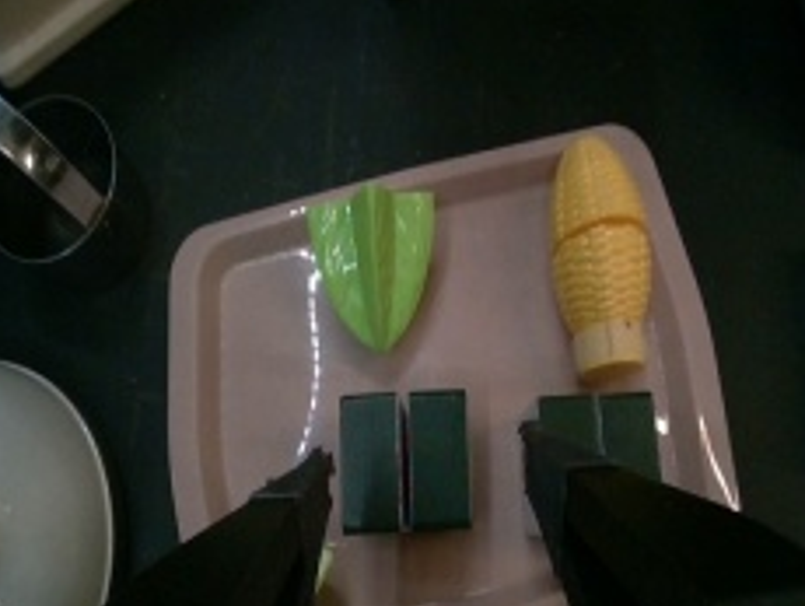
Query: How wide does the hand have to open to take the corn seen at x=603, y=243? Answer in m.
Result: I'd say 0.034 m.
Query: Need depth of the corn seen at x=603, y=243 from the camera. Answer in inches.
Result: 7.9 in.
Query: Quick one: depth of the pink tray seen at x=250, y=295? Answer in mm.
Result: The pink tray seen at x=250, y=295 sits about 235 mm away.
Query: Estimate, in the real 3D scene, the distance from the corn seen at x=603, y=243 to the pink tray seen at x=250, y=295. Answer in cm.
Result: 14.5 cm or so.
